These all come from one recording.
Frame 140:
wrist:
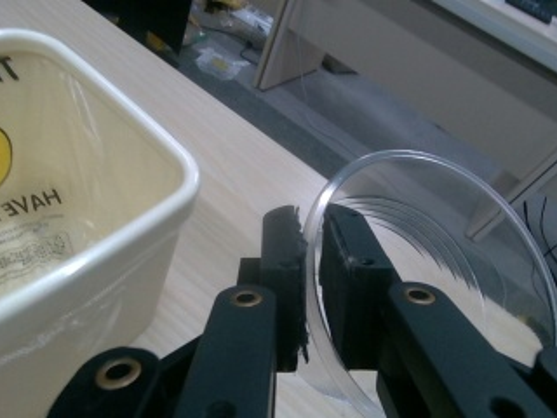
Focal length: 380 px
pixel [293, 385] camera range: 0.29 m
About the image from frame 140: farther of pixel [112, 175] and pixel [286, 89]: pixel [286, 89]
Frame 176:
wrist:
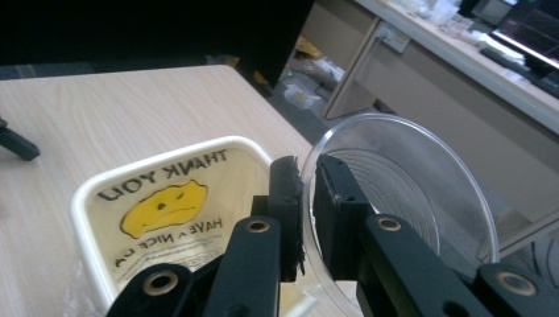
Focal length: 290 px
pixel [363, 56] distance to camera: 1.58 m
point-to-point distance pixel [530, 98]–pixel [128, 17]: 1.54 m
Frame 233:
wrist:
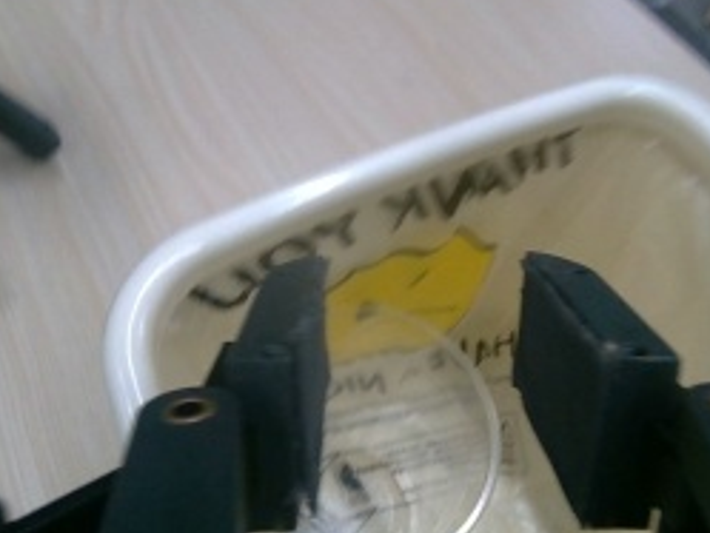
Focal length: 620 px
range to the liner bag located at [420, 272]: 0.19 m
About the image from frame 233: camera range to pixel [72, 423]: 0.25 m
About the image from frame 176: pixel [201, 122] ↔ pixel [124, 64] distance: 0.90 m
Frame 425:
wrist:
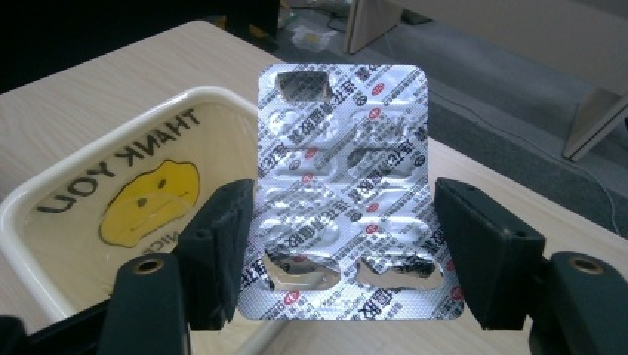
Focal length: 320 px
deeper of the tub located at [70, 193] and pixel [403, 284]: the tub located at [70, 193]
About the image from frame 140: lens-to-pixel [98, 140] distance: 0.23 m
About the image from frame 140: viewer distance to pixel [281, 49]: 1.70 m
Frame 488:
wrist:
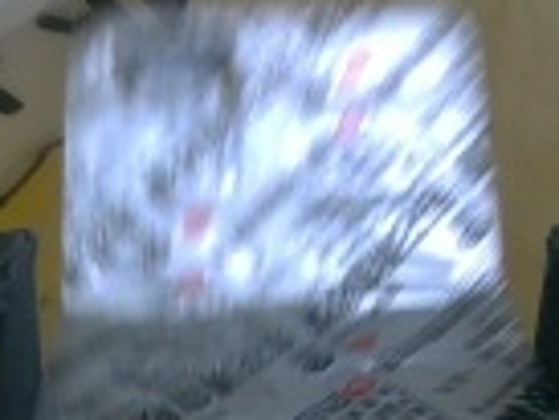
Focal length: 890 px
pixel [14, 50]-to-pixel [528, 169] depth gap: 0.07 m
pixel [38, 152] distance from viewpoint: 0.14 m
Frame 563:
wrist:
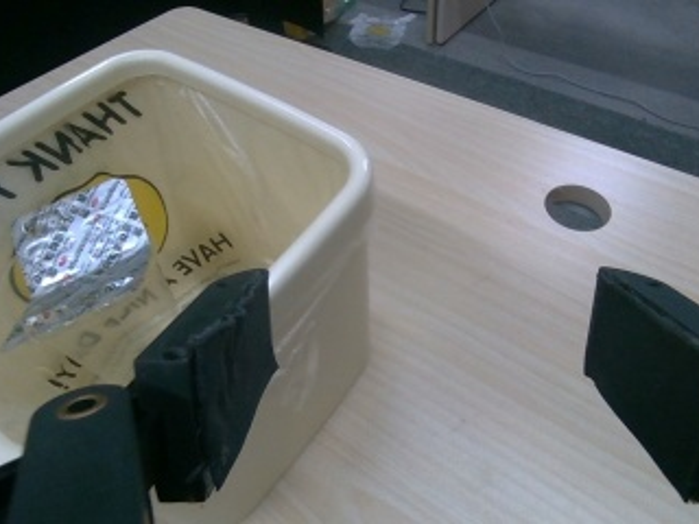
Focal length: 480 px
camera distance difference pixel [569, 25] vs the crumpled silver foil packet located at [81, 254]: 1.48 m
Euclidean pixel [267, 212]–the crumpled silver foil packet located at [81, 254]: 0.09 m
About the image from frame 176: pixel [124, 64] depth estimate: 1.17 m
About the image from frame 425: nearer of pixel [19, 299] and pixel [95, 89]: pixel [19, 299]
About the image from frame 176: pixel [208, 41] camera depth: 1.37 m
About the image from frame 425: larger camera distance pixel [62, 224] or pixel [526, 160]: pixel [526, 160]
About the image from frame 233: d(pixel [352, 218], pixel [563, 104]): 0.06 m
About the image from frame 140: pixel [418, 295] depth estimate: 0.07 m
